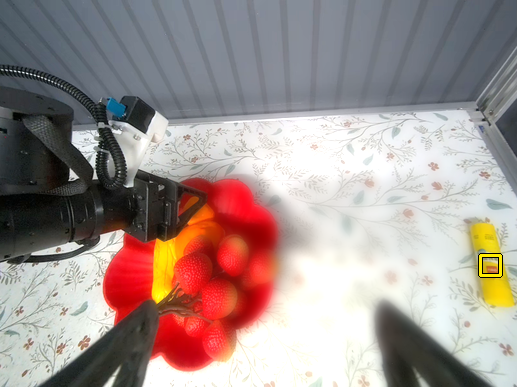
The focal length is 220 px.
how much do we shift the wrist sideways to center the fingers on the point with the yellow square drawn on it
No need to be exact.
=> 286 millimeters right
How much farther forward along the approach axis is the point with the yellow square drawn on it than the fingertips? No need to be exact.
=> roughly 141 millimeters
